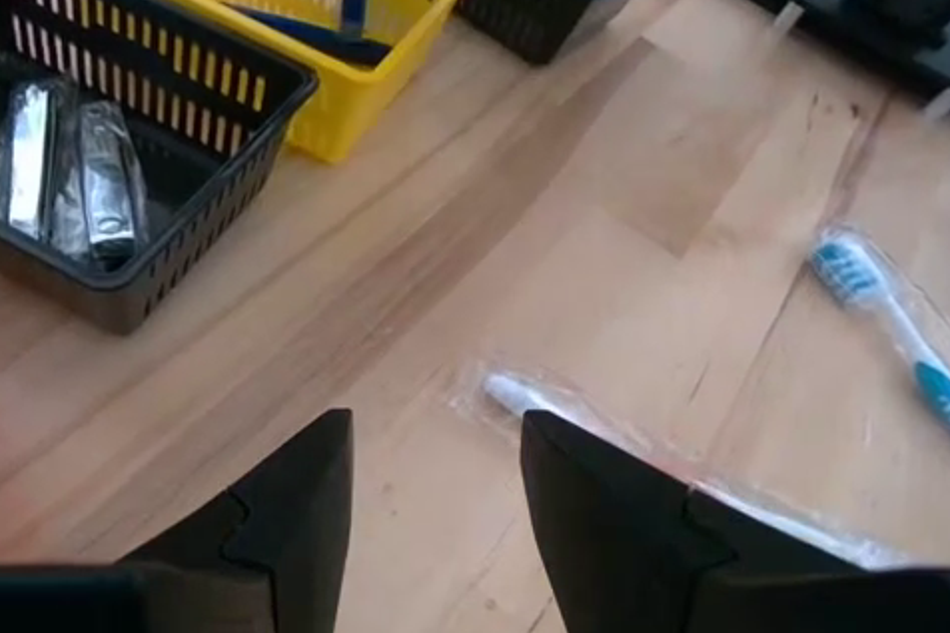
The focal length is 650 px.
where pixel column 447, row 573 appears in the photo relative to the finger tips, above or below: below
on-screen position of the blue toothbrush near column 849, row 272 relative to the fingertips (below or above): above
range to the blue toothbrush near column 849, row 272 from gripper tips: 27 cm
